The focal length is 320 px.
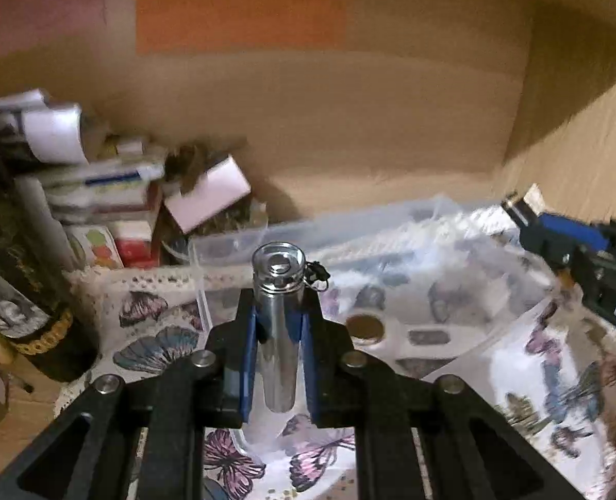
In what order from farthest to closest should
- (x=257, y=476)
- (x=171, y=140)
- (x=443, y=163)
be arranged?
(x=443, y=163) → (x=171, y=140) → (x=257, y=476)

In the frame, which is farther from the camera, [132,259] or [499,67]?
[499,67]

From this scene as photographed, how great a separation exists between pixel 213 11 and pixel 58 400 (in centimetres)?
36.5

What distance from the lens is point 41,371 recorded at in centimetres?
17.6

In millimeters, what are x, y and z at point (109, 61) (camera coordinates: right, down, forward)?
(-182, -171, 211)

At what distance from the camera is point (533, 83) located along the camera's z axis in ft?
1.120

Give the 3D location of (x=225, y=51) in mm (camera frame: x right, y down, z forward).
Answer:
(-75, -184, 246)

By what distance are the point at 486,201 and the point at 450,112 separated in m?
0.173

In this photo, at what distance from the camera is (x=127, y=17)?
191 mm

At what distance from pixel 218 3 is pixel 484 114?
0.382 m

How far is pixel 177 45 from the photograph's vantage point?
0.227 meters

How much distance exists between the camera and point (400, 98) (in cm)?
33.4

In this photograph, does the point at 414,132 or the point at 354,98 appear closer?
the point at 354,98

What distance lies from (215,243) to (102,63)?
0.205 metres

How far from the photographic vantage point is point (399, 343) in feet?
0.750

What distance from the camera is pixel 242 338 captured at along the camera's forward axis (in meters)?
0.092

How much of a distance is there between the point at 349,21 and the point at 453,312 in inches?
12.24

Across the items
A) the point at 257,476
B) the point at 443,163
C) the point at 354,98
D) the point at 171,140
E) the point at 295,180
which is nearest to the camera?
the point at 257,476

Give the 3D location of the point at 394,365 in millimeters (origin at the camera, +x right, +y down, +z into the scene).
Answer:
(65, 87, 221)

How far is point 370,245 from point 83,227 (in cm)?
27.9

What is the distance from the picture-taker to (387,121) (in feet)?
1.150

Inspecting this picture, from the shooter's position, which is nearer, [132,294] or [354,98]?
[132,294]

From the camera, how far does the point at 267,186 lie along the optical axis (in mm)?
357
